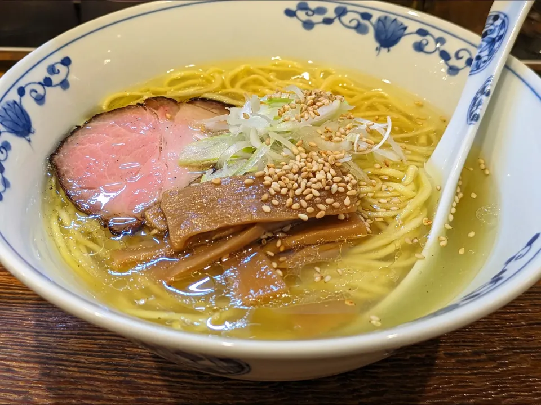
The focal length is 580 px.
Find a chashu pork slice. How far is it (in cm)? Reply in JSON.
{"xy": [128, 157], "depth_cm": 22.6}
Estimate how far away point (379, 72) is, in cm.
27.7
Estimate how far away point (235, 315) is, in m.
0.188
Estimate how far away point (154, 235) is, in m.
0.205
